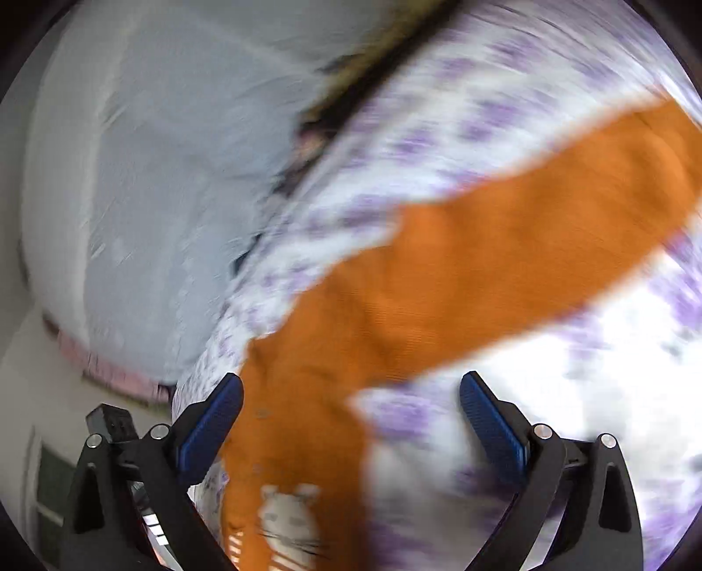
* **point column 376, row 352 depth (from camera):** 0.160 metres
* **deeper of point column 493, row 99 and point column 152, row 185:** point column 152, row 185
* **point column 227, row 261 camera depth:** 0.714 metres
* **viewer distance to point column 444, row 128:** 0.210 metres
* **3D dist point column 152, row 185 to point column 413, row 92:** 0.661 metres
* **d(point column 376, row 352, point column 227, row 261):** 0.683 metres
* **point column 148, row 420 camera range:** 1.361 metres
